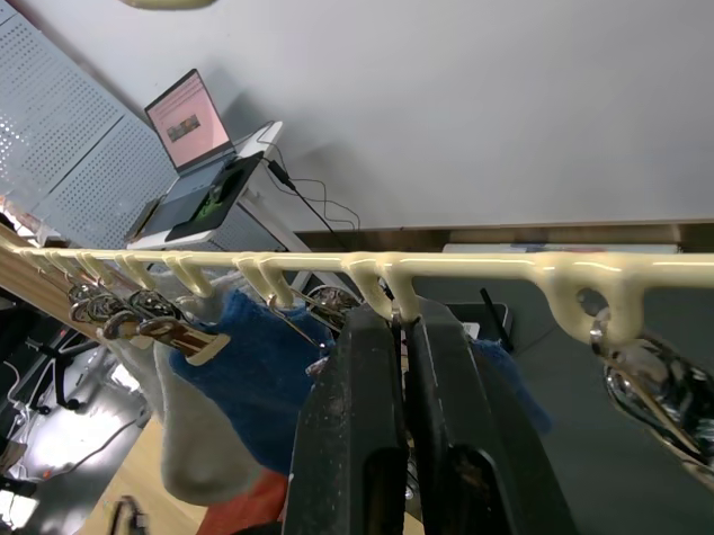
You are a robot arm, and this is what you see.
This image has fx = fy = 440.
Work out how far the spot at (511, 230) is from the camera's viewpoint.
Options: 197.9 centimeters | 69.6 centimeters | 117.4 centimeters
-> 117.4 centimeters
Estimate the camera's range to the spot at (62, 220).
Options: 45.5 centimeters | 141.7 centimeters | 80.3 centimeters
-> 141.7 centimeters
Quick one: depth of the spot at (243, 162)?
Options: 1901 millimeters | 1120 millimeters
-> 1120 millimeters
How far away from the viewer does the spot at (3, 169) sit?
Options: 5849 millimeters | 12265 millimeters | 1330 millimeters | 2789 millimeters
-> 1330 millimeters
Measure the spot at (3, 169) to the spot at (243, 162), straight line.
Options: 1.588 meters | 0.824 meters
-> 0.824 meters
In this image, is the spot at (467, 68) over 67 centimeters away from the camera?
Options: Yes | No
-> Yes
